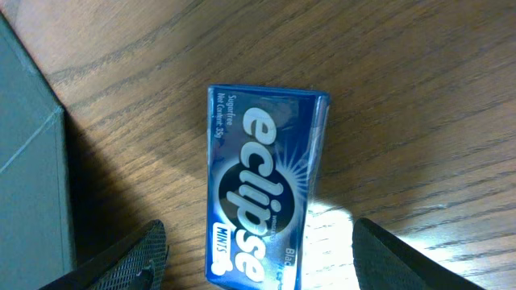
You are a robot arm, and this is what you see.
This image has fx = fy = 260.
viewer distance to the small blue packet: 8.0 cm
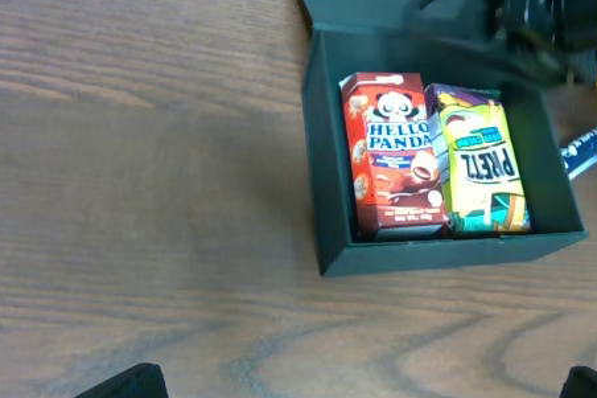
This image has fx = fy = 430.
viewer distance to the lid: 38.0 cm
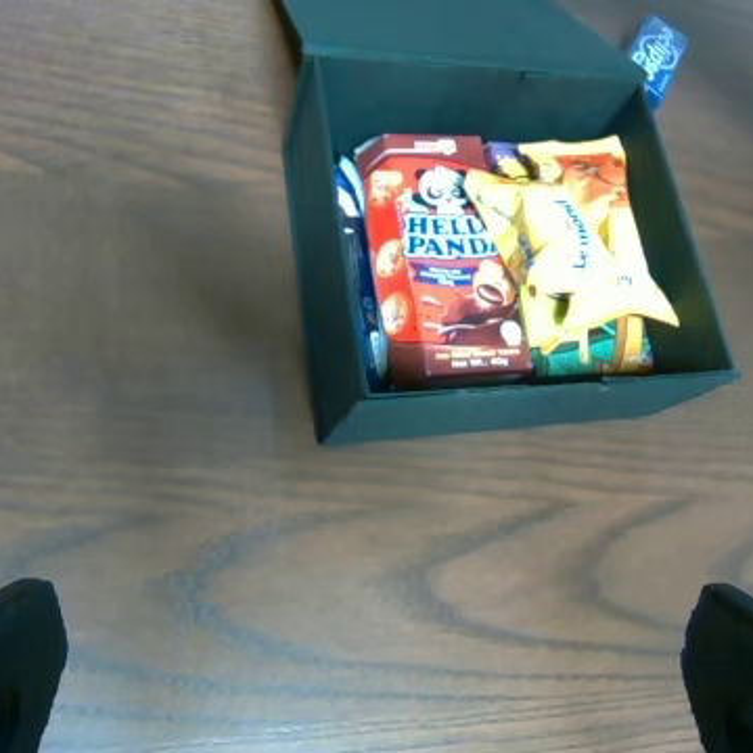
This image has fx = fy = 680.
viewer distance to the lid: 39.8 cm
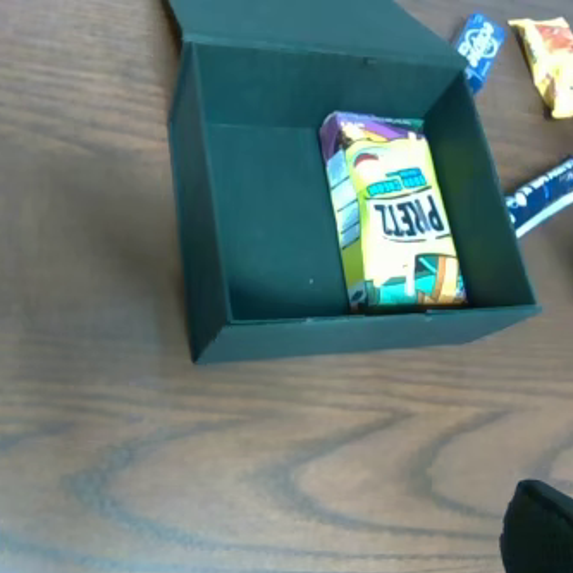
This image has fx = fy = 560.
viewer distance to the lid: 39.3 cm
